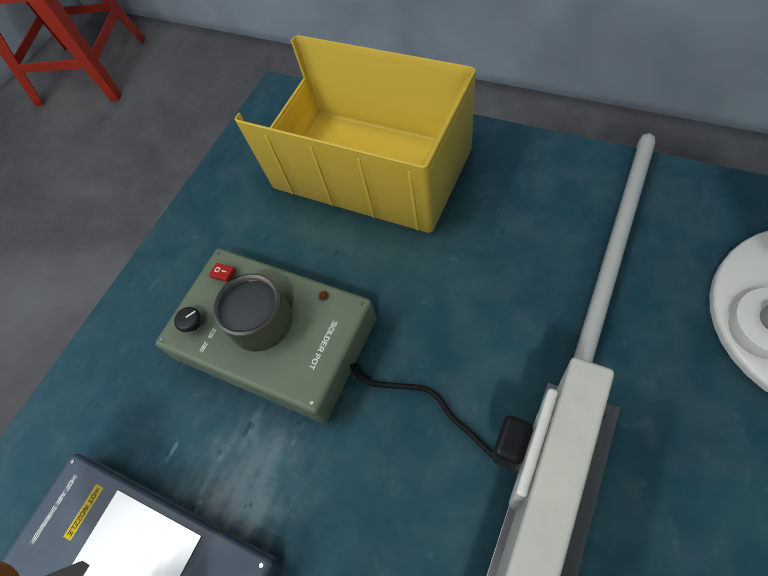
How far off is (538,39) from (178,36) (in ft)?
4.760

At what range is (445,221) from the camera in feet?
2.119

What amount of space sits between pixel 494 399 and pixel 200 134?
1679 mm

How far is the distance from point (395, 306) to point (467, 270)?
9.3 centimetres

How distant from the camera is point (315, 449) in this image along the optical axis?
21.13 inches

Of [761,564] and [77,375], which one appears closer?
[761,564]

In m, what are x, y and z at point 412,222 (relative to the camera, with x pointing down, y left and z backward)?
(-0.078, -0.034, -0.632)

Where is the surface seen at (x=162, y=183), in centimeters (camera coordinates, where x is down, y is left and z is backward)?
(-35.2, 74.6, -179.4)

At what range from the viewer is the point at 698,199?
612 millimetres

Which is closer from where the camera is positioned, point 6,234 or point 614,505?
point 614,505

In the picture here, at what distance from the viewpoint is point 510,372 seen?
54.7cm

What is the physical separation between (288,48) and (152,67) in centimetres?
55.3

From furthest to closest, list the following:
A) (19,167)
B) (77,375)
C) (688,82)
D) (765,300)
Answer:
(19,167) > (688,82) > (77,375) > (765,300)

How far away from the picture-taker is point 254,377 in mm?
529

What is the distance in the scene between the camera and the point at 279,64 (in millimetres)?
2003

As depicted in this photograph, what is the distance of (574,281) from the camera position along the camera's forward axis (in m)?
0.585

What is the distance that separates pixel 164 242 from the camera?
0.691 m

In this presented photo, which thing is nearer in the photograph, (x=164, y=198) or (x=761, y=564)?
(x=761, y=564)

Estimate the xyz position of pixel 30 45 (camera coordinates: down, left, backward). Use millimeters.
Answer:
(-928, 1352, -2038)

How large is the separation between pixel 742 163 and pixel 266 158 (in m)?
1.469

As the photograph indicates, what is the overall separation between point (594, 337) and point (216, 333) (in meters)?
0.387

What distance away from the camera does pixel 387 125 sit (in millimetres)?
722

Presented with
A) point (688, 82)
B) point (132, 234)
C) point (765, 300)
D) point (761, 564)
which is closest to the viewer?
point (761, 564)
